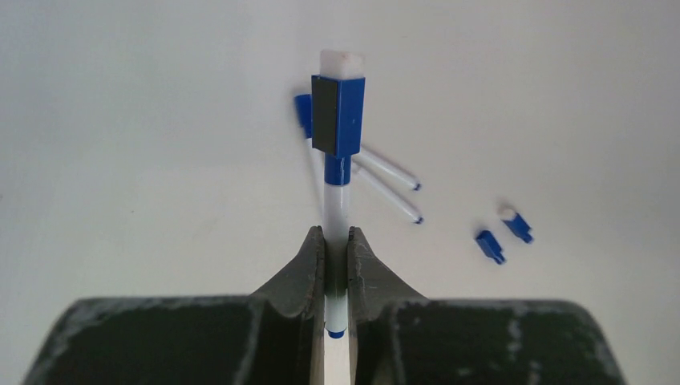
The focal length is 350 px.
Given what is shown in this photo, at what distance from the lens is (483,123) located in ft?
1.065

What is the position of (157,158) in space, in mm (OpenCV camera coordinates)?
(-130, -25, 242)

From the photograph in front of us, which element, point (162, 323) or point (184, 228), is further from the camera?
point (184, 228)

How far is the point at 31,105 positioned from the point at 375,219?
0.252m

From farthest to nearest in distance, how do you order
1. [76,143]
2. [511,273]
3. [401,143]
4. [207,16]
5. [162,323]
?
[511,273], [401,143], [207,16], [76,143], [162,323]

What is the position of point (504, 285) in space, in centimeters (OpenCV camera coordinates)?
(15.5, 8.7, 32.6)

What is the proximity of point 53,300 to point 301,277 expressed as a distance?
0.224 metres

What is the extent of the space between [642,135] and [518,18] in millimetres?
205

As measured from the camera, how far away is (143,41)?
242mm

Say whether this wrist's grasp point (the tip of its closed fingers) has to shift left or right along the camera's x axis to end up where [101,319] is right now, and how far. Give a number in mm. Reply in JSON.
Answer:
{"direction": "left", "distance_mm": 22}

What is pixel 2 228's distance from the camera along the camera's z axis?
21.4 centimetres

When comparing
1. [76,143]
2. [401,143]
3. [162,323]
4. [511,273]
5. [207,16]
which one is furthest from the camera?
[511,273]

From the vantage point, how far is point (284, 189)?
0.878ft

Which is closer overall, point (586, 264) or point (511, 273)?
point (511, 273)

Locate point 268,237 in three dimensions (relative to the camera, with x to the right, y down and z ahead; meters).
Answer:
(-0.056, 0.033, 0.263)

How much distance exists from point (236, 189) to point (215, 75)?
0.086 m

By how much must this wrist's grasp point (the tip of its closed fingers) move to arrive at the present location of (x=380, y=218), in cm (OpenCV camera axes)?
(3.4, 0.3, 14.1)

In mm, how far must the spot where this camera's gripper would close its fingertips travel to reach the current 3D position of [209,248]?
140

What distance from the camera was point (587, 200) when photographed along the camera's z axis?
0.362 m

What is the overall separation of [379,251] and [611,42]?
0.358m

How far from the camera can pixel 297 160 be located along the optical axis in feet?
0.890

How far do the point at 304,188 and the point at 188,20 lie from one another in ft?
0.492

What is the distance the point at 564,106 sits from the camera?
0.356 metres

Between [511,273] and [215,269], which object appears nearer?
[215,269]

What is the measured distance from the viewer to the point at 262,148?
0.264m

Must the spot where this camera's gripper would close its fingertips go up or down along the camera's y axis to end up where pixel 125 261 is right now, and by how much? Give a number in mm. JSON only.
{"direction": "down", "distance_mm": 28}

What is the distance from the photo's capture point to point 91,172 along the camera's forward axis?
9.03 inches
